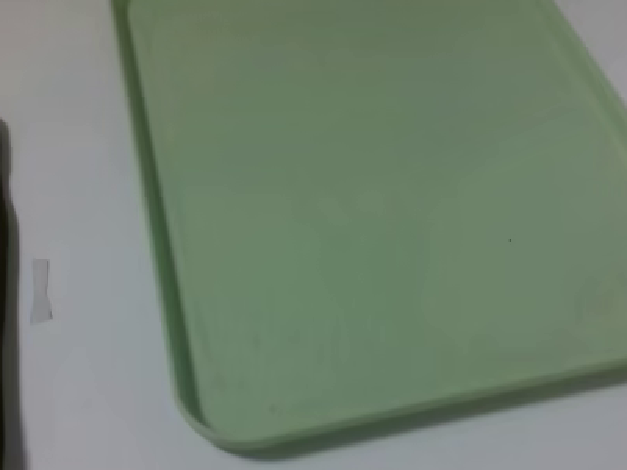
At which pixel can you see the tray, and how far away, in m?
(412,194), 0.504 m

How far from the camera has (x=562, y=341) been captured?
0.44 meters

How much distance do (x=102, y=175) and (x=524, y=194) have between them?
8.92 inches

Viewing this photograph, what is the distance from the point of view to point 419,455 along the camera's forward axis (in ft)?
1.33

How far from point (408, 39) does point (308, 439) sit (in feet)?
0.91

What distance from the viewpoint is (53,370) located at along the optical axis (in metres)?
0.44

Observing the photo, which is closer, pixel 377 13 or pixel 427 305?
pixel 427 305

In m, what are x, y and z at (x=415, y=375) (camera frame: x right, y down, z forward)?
(0.046, 0.064, 0.431)

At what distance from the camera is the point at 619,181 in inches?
19.92

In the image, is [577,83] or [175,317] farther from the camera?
[577,83]

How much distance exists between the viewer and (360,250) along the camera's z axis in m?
0.48

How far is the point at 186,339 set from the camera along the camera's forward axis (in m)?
0.45

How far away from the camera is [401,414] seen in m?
0.42

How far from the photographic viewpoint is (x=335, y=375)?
0.43m

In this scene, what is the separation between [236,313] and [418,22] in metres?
0.24

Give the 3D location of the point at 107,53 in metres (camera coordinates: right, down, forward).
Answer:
(-0.127, -0.111, 0.589)

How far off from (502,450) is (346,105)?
0.749ft
